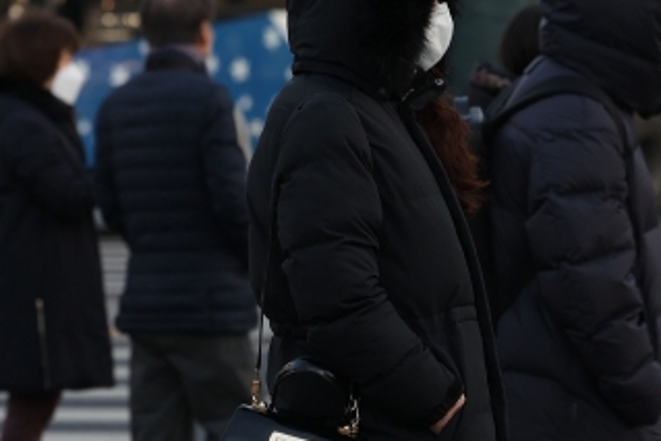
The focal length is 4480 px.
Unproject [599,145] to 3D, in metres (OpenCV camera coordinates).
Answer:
(0.55, -0.15, 9.10)

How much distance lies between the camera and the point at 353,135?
22.7ft

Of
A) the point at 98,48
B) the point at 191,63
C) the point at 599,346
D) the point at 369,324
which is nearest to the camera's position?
the point at 369,324

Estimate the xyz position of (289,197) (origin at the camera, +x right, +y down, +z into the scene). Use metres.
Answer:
(-0.06, -0.04, 6.93)

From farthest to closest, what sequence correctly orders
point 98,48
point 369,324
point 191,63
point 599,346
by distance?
point 98,48 → point 191,63 → point 599,346 → point 369,324

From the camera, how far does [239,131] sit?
1269cm

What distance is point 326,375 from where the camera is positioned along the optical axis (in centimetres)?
689

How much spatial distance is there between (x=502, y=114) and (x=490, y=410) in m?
2.17

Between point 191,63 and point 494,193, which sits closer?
point 494,193

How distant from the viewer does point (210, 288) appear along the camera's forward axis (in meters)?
12.4

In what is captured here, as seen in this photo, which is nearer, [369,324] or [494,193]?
[369,324]

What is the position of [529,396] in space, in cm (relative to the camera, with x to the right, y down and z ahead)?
(41, 36, 922)

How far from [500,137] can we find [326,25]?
88.0 inches

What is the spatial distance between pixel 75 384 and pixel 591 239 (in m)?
4.33

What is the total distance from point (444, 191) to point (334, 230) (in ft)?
1.46

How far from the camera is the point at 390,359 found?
681 centimetres

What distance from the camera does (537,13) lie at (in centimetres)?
1198

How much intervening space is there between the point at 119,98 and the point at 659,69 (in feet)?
11.5

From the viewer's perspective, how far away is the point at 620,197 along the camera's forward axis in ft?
29.9

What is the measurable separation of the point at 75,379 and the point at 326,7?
6063mm

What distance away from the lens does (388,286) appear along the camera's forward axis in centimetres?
701

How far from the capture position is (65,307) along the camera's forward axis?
43.1 ft
